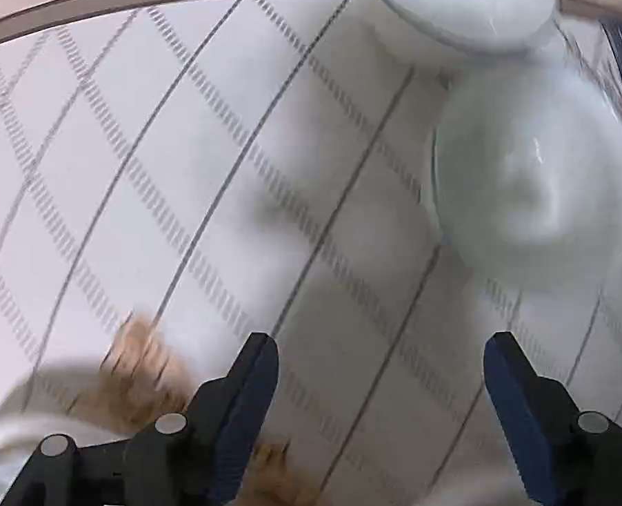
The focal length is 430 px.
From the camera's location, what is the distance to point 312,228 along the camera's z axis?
0.242 metres

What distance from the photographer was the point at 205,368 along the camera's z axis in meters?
0.233

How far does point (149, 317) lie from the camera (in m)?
0.234

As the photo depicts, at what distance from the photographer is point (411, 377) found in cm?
23.8

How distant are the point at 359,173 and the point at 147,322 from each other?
0.153 meters

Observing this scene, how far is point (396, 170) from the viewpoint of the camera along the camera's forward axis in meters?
0.246

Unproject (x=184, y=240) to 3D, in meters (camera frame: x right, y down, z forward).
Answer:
(-0.074, -0.006, 0.240)

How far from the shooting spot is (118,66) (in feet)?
0.809

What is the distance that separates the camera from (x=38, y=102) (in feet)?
0.800

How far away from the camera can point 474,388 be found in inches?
9.39

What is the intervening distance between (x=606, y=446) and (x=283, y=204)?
0.207 metres

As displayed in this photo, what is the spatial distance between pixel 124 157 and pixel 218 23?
108 millimetres

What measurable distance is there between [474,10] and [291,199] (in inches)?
7.04

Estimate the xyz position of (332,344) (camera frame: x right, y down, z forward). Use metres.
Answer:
(0.012, 0.053, 0.238)

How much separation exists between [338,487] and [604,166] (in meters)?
0.255

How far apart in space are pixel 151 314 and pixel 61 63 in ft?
0.625

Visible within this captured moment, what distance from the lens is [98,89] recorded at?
9.66 inches

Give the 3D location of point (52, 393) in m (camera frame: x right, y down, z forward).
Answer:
(-0.170, 0.091, 0.226)
